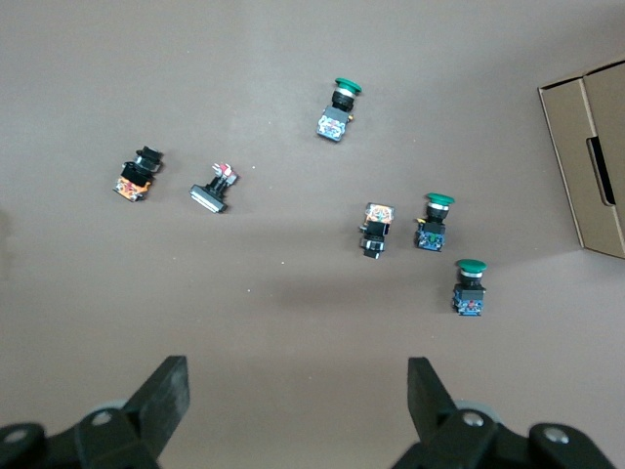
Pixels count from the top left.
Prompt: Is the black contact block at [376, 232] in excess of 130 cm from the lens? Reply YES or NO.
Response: NO

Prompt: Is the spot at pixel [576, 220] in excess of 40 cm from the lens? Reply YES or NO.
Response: YES

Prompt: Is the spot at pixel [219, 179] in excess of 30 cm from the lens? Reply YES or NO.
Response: YES

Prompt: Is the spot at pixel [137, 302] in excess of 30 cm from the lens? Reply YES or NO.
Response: YES

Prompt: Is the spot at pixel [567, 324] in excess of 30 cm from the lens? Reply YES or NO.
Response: YES

